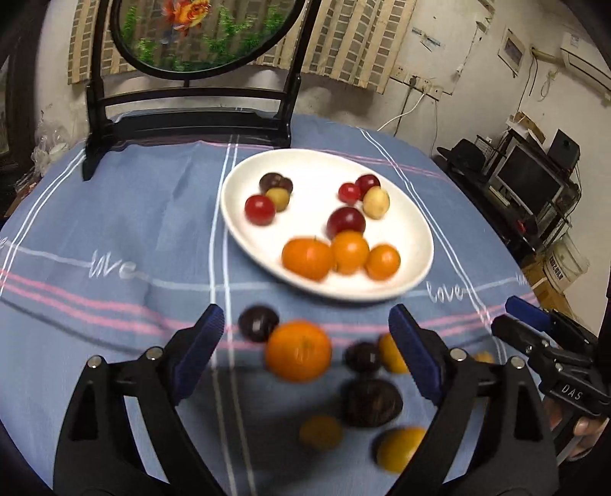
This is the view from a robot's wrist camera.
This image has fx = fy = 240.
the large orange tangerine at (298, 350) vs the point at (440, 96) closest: large orange tangerine at (298, 350)
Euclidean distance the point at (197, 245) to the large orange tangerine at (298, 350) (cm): 14
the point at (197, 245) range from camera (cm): 21
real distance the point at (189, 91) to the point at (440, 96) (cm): 123
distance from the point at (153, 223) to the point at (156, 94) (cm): 22
